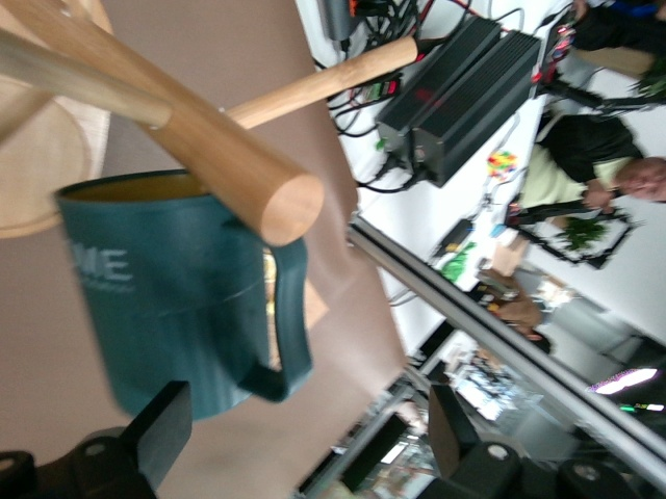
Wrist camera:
[request] For this image, is the camera closer to the spot at pixel (x=39, y=365) or not, when compared with the spot at pixel (x=379, y=247)?
A: No
B: Yes
[reply] B
[request] For this image, is the camera closer to the spot at pixel (x=495, y=474) or not, when compared with the spot at pixel (x=312, y=401)?
A: No
B: Yes
[reply] B
[request] For this image, is the camera closer to the spot at pixel (x=55, y=350) or not, when compared with the spot at pixel (x=315, y=429)?
A: Yes
B: No
[reply] A
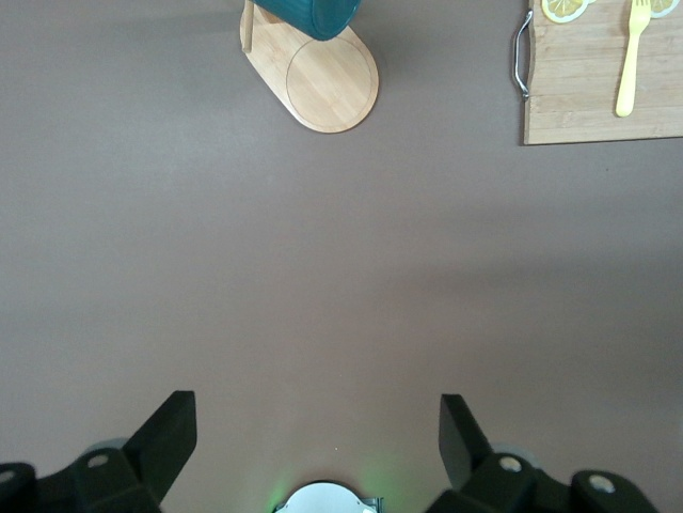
[request] For this image, is the camera closer to the spot at pixel (x=335, y=151) or not, when compared with the spot at pixel (x=312, y=408)?
A: Yes
B: No
[reply] A
